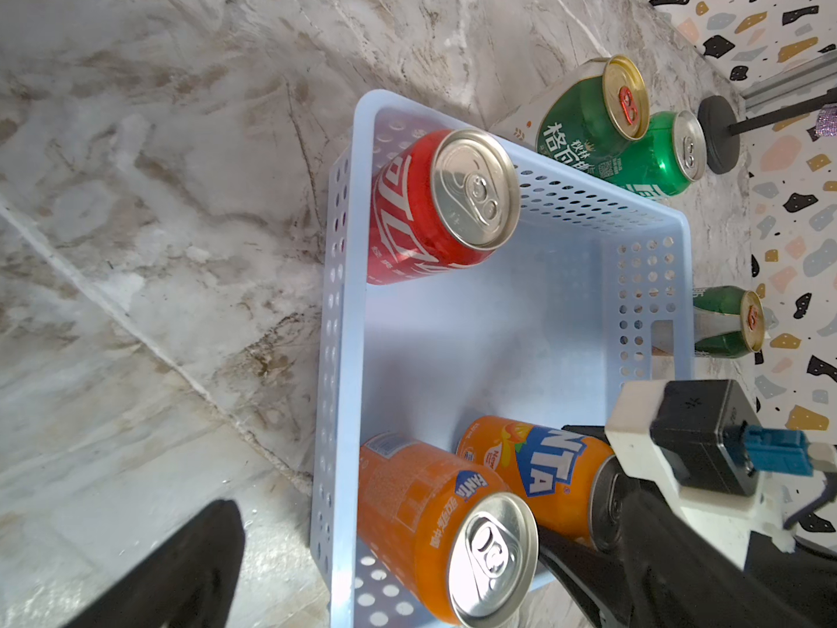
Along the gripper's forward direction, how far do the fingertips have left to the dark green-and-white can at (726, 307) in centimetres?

25.1 cm

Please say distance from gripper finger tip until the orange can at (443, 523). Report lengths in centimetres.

8.9 cm

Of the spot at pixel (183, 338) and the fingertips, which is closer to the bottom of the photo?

the fingertips

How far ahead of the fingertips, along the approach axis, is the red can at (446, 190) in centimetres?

11.4 cm

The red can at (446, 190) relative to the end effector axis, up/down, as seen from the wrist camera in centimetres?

up 4.7 cm

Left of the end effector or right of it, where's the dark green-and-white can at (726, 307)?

right

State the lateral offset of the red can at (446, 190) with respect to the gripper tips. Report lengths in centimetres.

right 0.7 cm

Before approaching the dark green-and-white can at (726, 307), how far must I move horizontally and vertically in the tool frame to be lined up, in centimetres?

right 27.0 cm, then down 8.3 cm

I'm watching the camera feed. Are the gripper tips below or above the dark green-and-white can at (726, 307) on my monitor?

below

